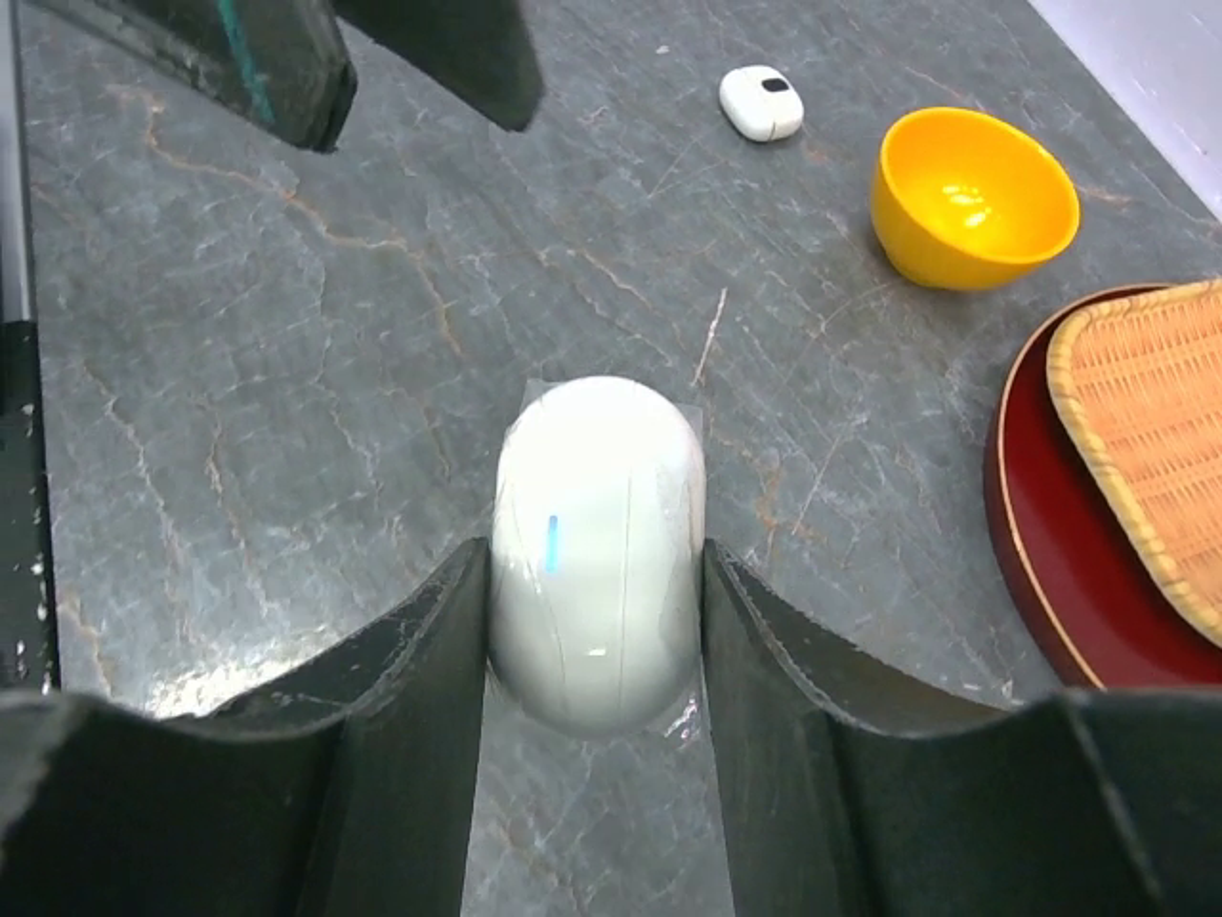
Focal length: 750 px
What's the grasp width for the orange bowl at (x=974, y=205)? No need to be exact.
=> It's about 113 mm across.
